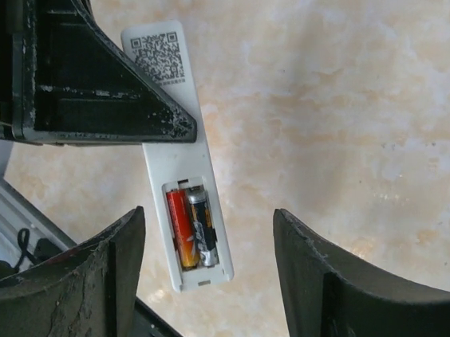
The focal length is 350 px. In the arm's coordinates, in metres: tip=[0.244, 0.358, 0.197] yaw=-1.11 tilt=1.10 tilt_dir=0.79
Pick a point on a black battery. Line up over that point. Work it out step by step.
Black battery: at (201, 225)
Spot straight below the gripper: (322, 216)
Gap right in the image ≈ -0.026 m
Gap up in the image ≈ -0.005 m
Image right, in the arm's axes = (cos(yaw), sin(yaw)) = (cos(-1.11), sin(-1.11)) = (0.445, -0.896)
Image up, in the arm's axes = (-sin(yaw), cos(yaw)) = (0.896, 0.445)
Move = gap right × image right + gap up × image up = -0.026 × (0.445, -0.896) + (-0.005) × (0.896, 0.445) = (-0.016, 0.021) m
Goal = tip + move = (0.244, 0.358) + (-0.016, 0.021) = (0.228, 0.379) m
Distance to move = √((-0.016)² + 0.021²) = 0.026 m
Lined up already (within 0.02 m)? 0.026 ≥ 0.02, so no
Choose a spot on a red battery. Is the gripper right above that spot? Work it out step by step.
Red battery: at (180, 229)
Spot straight below the gripper: (322, 216)
Gap right in the image ≈ -0.035 m
Gap up in the image ≈ -0.007 m
Image right, in the arm's axes = (cos(yaw), sin(yaw)) = (cos(-1.11), sin(-1.11)) = (0.445, -0.896)
Image up, in the arm's axes = (-sin(yaw), cos(yaw)) = (0.896, 0.445)
Move = gap right × image right + gap up × image up = -0.035 × (0.445, -0.896) + (-0.007) × (0.896, 0.445) = (-0.022, 0.028) m
Goal = tip + move = (0.244, 0.358) + (-0.022, 0.028) = (0.222, 0.386) m
Distance to move = √((-0.022)² + 0.028²) = 0.036 m
Lined up (within 0.02 m)? 0.036 ≥ 0.02, so no
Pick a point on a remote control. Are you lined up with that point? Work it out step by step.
Remote control: at (178, 162)
Spot straight below the gripper: (322, 216)
Gap right in the image ≈ -0.034 m
Gap up in the image ≈ 0.029 m
Image right, in the arm's axes = (cos(yaw), sin(yaw)) = (cos(-1.11), sin(-1.11)) = (0.445, -0.896)
Image up, in the arm's axes = (-sin(yaw), cos(yaw)) = (0.896, 0.445)
Move = gap right × image right + gap up × image up = -0.034 × (0.445, -0.896) + 0.029 × (0.896, 0.445) = (0.011, 0.043) m
Goal = tip + move = (0.244, 0.358) + (0.011, 0.043) = (0.255, 0.401) m
Distance to move = √(0.011² + 0.043²) = 0.044 m
Lined up (within 0.02 m)? 0.044 ≥ 0.02, so no
